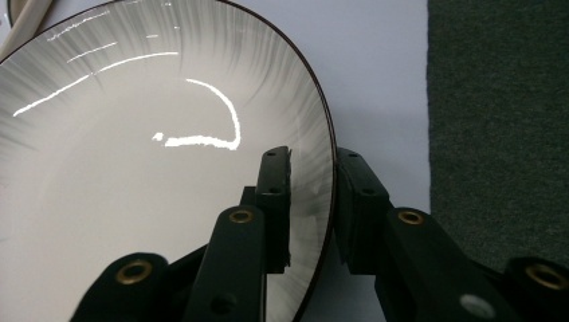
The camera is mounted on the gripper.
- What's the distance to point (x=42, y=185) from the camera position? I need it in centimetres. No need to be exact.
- Roughly 15 cm.
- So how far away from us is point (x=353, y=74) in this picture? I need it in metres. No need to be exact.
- Roughly 0.14 m.
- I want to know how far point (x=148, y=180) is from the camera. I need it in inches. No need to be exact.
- Roughly 6 in.
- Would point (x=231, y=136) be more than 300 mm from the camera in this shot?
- No.
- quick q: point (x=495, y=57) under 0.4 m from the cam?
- No.
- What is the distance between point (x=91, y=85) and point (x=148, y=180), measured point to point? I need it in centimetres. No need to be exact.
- Roughly 6 cm.
